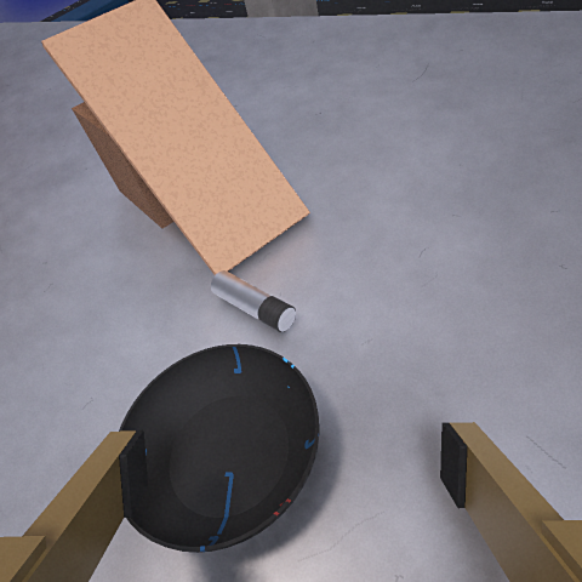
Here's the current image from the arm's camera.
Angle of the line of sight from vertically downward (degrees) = 44
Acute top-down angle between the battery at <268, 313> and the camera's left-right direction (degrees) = 41
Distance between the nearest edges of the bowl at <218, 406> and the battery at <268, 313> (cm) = 2
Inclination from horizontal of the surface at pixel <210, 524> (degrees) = 36
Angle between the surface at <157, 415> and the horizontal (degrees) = 49
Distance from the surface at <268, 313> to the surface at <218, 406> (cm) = 5
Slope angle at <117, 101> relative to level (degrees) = 43
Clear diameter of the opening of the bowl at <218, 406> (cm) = 8
